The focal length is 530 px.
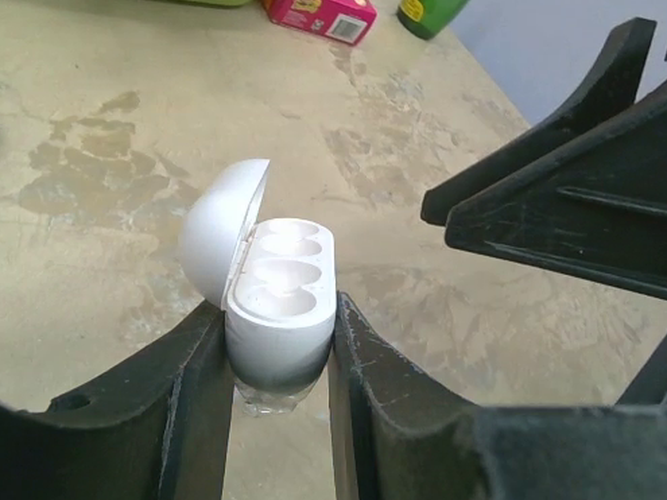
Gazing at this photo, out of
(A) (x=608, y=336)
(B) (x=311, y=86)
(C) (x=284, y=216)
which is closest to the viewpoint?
(C) (x=284, y=216)

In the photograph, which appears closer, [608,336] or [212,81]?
[212,81]

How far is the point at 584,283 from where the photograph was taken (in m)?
0.517

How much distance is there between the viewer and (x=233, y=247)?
10.7 cm

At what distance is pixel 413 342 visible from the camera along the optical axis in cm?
34.1

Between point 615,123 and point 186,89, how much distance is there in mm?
281

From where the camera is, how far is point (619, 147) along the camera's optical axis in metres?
0.156

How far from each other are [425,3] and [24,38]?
1.513 ft

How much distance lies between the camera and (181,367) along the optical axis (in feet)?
0.299

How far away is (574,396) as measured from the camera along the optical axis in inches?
16.02

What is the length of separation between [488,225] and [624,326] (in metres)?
0.426

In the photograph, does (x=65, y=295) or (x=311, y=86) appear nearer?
(x=65, y=295)

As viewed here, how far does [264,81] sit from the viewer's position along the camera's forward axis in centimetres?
41.2

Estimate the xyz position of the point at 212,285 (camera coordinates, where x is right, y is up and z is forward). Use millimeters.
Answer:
(-25, -7, 108)

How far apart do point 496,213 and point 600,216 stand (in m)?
0.030

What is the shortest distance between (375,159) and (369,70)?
0.136 m

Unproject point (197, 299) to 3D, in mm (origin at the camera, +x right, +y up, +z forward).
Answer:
(-70, -26, 270)

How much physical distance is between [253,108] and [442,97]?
0.905 feet

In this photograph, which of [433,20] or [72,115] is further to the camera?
[433,20]

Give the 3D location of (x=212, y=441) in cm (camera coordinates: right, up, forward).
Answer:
(-2.3, -3.6, 9.9)

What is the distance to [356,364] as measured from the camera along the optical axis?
0.316ft

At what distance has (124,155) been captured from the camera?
0.963 feet

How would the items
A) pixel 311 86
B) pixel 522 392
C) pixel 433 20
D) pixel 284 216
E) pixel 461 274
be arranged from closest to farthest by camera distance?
pixel 284 216, pixel 522 392, pixel 461 274, pixel 311 86, pixel 433 20
